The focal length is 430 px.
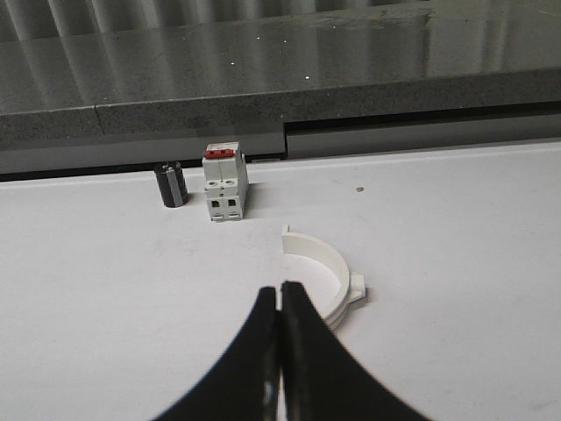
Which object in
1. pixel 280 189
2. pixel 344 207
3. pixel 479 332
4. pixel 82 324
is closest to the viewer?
pixel 479 332

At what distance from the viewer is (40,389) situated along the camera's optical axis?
0.304m

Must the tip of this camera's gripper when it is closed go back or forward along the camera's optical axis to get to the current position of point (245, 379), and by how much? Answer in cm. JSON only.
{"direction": "back", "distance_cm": 4.5}

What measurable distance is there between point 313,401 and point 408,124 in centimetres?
52.3

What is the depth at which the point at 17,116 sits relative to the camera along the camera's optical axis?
1.774 ft

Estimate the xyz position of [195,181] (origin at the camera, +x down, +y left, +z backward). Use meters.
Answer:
(-0.024, 0.105, -0.549)

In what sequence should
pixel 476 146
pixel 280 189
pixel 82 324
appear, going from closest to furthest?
pixel 82 324 → pixel 280 189 → pixel 476 146

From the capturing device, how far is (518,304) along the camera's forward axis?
1.066 feet

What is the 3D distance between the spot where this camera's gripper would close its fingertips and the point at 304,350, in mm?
36

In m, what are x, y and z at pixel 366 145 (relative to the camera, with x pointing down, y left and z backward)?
(-0.072, -0.116, -0.562)

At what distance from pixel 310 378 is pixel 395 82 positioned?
0.477 metres

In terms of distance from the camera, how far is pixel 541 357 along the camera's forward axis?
0.285 meters

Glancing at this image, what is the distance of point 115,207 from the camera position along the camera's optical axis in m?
0.511

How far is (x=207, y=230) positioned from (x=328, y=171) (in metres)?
0.173

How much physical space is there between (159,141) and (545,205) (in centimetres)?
44.8

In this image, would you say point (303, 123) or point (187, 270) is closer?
point (187, 270)

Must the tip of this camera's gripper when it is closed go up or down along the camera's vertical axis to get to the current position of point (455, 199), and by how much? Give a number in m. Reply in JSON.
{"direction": "up", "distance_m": 0.033}

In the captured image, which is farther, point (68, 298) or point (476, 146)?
point (476, 146)

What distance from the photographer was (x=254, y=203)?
0.488m

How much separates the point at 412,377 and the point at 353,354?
0.133ft

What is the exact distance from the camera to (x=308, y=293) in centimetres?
35.9

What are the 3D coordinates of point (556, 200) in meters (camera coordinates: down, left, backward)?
(0.000, -0.278, -0.435)

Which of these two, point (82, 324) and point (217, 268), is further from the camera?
point (217, 268)

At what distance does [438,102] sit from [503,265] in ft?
0.734

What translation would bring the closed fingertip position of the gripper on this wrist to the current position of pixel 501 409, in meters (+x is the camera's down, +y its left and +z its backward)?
(0.092, -0.130, -0.142)

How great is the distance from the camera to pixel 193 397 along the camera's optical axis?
67 millimetres

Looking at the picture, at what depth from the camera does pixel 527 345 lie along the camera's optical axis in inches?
11.58
